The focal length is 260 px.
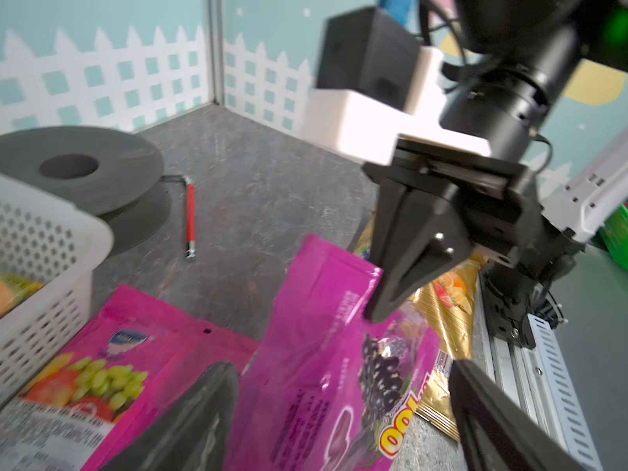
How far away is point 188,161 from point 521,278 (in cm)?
60.5

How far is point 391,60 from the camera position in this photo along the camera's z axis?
85 mm

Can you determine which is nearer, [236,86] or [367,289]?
[367,289]

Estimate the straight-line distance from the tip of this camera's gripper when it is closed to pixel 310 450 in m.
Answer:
0.063

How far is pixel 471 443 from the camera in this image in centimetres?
7.9

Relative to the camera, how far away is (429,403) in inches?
10.95

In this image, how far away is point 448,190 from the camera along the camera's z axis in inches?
5.38

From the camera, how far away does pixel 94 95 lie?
51.0 centimetres

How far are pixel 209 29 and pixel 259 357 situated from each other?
31.08 inches

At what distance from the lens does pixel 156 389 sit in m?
0.240

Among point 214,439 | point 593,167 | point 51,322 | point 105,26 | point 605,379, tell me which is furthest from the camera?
point 105,26

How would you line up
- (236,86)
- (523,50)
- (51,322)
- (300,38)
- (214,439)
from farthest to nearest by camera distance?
(236,86), (300,38), (51,322), (523,50), (214,439)

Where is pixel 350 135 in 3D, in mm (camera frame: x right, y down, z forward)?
(13, -32, 88)

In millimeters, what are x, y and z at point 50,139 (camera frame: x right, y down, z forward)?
(-349, -120, 384)

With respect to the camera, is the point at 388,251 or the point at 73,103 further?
the point at 73,103

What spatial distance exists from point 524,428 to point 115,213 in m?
0.394

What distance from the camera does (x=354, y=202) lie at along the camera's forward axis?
21.09 inches

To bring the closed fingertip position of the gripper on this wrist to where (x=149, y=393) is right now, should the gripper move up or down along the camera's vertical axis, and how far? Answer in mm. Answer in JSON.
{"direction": "down", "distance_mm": 75}

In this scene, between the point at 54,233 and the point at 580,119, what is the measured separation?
0.868 meters

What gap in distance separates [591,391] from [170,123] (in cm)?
86.6

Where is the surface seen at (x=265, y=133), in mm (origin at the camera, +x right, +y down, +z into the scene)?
(-117, -241, 669)

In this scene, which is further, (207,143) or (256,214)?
(207,143)

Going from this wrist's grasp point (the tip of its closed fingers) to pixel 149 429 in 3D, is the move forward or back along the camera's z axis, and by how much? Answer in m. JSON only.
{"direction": "back", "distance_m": 0.027}

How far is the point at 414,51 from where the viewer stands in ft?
0.286

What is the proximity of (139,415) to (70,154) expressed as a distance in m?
0.333

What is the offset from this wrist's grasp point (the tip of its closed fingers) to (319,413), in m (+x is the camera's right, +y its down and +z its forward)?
(-0.006, 0.036, 0.039)

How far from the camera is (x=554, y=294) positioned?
44.6 cm
